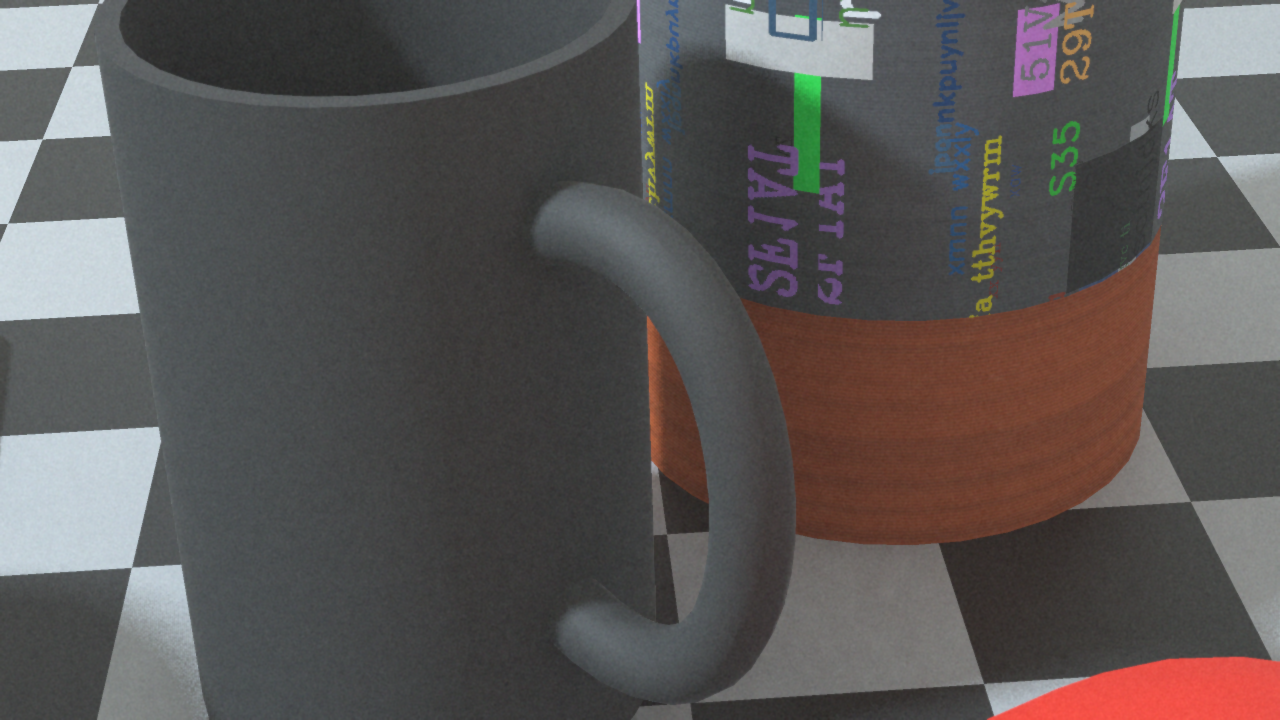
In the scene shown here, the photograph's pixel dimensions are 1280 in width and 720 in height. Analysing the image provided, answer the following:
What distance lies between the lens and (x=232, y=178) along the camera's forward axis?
247mm

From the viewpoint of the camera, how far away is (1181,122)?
0.474 meters

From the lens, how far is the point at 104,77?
259 millimetres

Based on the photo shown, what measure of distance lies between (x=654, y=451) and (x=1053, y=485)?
0.065 metres

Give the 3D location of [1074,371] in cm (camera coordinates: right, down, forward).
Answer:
(6.6, 0.2, 33.3)

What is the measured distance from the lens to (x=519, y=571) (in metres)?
0.276

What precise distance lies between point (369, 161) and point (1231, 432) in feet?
0.594

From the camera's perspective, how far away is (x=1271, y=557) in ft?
1.096

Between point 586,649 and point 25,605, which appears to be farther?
point 25,605

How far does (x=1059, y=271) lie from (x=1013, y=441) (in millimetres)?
29

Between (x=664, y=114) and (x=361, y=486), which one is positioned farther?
(x=664, y=114)

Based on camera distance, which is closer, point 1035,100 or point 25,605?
point 1035,100

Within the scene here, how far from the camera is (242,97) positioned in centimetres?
24.3

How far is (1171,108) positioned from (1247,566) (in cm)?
7.1

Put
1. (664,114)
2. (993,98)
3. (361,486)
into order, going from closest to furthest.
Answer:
(361,486) → (993,98) → (664,114)

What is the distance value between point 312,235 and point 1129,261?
5.52 inches

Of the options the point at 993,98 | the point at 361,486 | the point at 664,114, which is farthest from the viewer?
the point at 664,114

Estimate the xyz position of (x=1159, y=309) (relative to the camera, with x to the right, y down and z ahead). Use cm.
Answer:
(9.6, -0.9, 40.2)

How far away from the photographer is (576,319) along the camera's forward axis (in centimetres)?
26.6

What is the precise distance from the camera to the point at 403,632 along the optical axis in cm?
27.6

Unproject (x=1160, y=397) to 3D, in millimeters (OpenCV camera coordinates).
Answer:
(90, 6, 375)

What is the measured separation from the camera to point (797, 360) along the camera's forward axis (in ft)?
1.074

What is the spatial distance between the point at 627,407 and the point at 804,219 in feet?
0.161
